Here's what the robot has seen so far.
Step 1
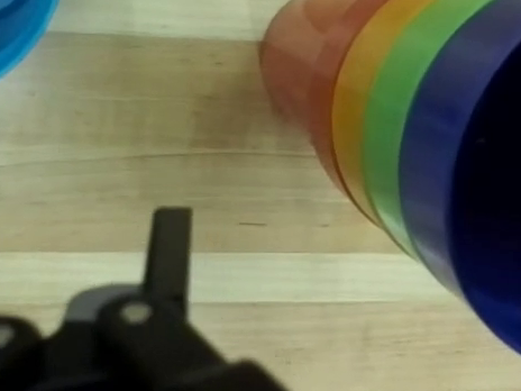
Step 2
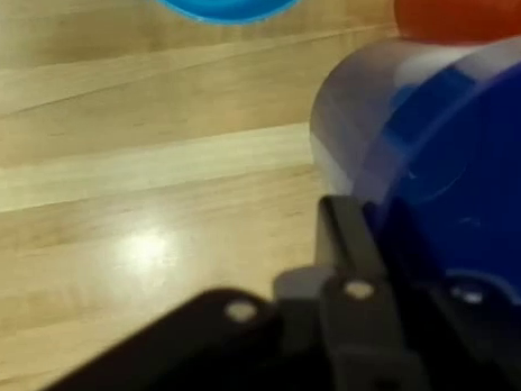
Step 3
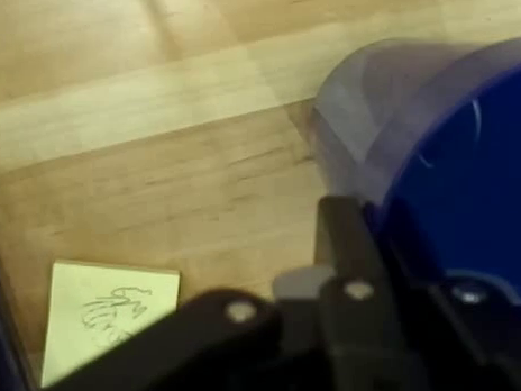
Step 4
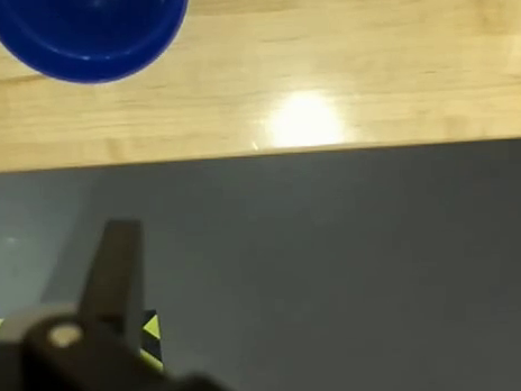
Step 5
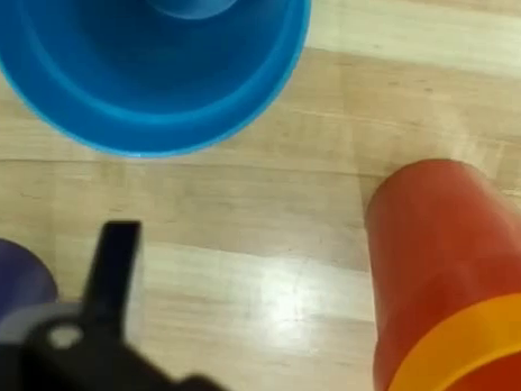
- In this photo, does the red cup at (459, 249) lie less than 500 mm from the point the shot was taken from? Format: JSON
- {"estimate": true}
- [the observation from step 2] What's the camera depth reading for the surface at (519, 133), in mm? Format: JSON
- {"estimate_mm": 237}
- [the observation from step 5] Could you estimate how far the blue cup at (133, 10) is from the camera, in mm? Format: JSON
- {"estimate_mm": 332}
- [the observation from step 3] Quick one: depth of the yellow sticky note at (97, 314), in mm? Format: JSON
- {"estimate_mm": 333}
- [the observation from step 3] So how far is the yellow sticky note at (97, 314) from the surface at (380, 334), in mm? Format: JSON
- {"estimate_mm": 235}
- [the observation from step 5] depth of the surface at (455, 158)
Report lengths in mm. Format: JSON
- {"estimate_mm": 385}
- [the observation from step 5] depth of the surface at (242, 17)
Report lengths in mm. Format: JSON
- {"estimate_mm": 333}
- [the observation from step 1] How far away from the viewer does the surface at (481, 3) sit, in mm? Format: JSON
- {"estimate_mm": 185}
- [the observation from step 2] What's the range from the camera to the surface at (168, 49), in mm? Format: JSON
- {"estimate_mm": 445}
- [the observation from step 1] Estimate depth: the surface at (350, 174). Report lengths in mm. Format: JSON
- {"estimate_mm": 229}
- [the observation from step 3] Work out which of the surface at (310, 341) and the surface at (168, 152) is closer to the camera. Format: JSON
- {"estimate": "surface at (310, 341)"}
